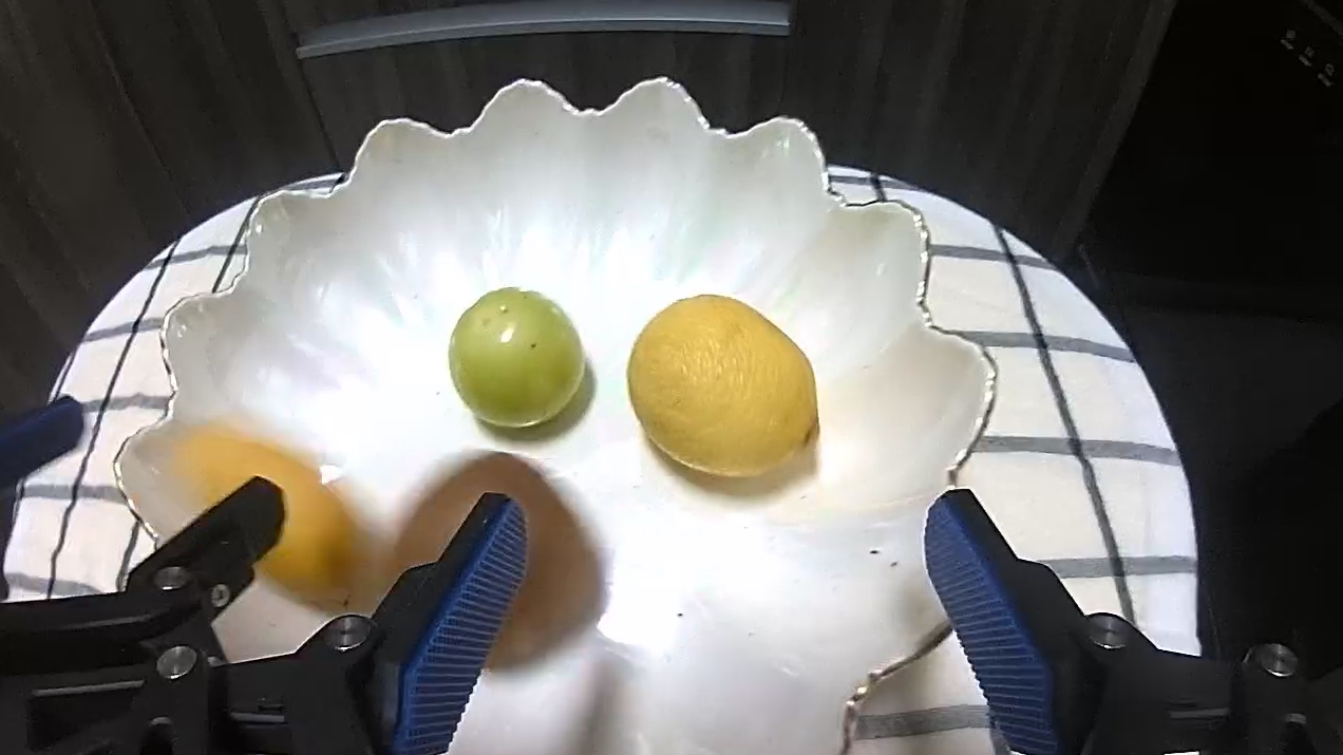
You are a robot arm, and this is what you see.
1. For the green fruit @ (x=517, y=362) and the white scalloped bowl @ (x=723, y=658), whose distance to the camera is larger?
The more distant is the green fruit.
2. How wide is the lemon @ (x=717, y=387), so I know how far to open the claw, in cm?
Roughly 6.1 cm.
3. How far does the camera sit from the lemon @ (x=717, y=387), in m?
0.193 m, roughly.
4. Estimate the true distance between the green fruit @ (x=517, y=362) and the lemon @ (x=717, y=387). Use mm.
About 68 mm.
